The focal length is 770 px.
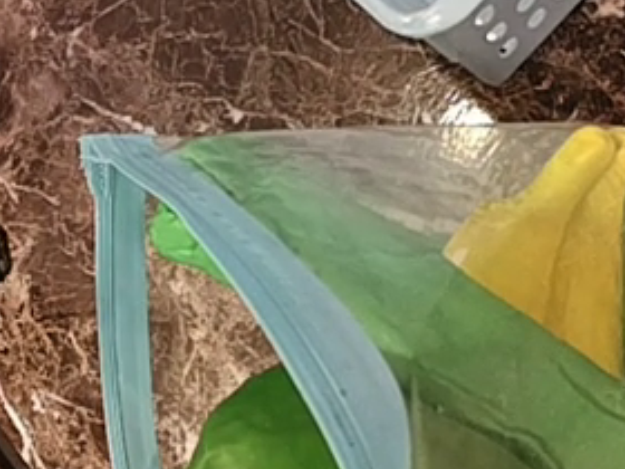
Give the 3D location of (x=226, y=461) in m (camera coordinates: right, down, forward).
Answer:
(-0.017, 0.043, 0.140)

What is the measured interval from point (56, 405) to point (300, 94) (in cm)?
20.2

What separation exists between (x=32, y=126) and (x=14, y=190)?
0.04 meters

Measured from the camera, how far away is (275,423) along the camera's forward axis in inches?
5.55

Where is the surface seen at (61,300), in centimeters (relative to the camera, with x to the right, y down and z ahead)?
(-13.1, 3.5, 38.5)

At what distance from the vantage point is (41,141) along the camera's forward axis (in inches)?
16.34

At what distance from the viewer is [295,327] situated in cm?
10.1

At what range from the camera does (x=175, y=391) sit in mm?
338

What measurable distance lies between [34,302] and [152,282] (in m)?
0.09

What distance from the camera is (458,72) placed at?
0.29m

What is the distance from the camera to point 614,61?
25.9 centimetres

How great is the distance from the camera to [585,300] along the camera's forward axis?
0.18 m

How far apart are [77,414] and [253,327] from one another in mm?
117

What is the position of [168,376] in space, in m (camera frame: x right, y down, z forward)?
(-0.066, 0.064, 0.342)

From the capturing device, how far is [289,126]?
0.33 metres

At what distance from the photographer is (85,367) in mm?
370

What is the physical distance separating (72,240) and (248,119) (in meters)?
0.12

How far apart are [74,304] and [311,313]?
0.30 metres
